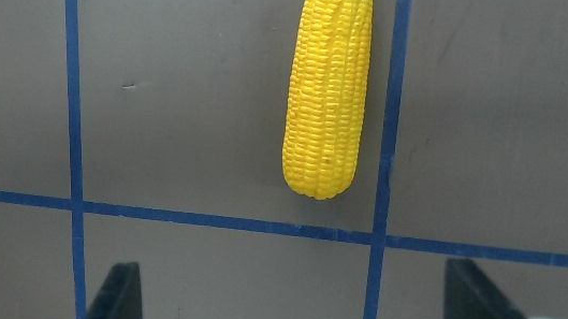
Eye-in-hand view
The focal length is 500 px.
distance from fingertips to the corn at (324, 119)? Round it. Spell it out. six inches
